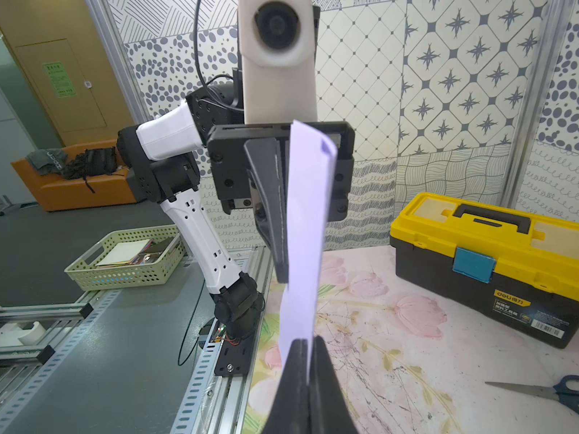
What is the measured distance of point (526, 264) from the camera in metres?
0.41

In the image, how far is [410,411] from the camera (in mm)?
404

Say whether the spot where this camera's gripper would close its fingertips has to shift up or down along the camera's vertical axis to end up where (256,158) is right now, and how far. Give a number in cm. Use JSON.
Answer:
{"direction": "up", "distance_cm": 8.1}

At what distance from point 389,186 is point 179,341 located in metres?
0.68

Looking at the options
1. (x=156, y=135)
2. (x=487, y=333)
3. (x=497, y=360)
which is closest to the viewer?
(x=156, y=135)

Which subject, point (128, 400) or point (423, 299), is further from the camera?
point (423, 299)

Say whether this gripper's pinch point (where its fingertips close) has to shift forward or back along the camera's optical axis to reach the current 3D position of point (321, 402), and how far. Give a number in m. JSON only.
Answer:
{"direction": "back", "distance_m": 0.031}

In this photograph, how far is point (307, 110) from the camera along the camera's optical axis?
165mm

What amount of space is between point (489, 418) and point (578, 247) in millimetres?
311

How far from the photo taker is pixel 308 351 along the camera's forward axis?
8.0 centimetres

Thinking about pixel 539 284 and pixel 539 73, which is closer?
pixel 539 284

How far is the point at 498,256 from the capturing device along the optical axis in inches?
17.01

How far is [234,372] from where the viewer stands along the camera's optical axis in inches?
20.05

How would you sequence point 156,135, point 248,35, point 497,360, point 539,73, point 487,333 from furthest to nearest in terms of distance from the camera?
point 539,73, point 487,333, point 497,360, point 156,135, point 248,35

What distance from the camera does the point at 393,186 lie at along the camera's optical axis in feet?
2.37

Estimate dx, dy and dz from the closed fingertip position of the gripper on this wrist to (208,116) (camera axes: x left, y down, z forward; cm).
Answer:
(9.4, -15.0, 17.2)

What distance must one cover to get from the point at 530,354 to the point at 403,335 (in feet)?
0.73

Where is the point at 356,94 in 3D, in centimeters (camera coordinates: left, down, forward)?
(-17.4, -29.6, 61.3)

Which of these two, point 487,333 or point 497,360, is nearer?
point 497,360

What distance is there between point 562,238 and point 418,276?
271 mm

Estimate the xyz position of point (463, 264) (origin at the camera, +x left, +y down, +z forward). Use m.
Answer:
(-0.357, 0.090, 0.476)

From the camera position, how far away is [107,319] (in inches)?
27.30

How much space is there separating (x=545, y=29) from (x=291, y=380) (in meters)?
0.86

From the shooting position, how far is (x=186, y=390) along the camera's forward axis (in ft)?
1.65

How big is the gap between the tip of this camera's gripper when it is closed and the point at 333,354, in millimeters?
474

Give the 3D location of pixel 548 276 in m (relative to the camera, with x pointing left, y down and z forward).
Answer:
(-0.440, 0.094, 0.384)

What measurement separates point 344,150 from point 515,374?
1.751 ft
